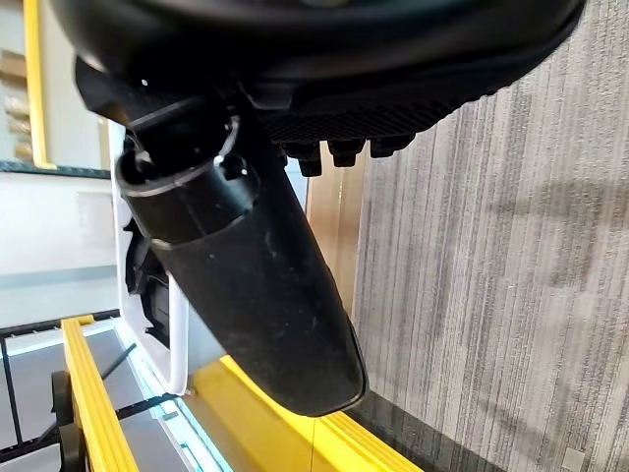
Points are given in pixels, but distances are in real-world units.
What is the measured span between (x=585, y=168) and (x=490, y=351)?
0.361 m

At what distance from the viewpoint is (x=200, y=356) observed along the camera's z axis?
51.1 centimetres

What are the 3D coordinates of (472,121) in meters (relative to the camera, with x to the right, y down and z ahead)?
(0.318, -0.252, 0.585)

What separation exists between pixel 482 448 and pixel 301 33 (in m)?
0.792

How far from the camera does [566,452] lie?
0.499 metres

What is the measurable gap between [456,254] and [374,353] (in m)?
0.340

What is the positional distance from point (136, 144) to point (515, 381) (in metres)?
0.702

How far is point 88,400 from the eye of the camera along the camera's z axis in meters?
0.677

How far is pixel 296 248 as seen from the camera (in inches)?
2.31

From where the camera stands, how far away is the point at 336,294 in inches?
2.78

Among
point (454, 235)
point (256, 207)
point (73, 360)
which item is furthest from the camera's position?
point (73, 360)

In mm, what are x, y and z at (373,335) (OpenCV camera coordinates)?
(162, 232, 779)

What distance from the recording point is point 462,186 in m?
0.605

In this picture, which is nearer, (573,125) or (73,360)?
(573,125)

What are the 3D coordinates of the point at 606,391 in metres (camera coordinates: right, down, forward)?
(0.469, 0.228, 0.459)

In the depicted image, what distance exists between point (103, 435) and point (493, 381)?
0.783 m

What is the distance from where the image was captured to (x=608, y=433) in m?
0.458

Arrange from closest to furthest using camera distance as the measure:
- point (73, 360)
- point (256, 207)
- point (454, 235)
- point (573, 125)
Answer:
point (256, 207) < point (573, 125) < point (454, 235) < point (73, 360)

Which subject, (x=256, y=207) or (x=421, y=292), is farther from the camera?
(x=421, y=292)

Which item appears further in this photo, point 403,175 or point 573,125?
point 403,175

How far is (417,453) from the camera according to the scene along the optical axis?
70.5 cm

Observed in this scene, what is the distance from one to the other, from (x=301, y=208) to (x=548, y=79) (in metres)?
0.652

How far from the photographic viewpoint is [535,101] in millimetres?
510
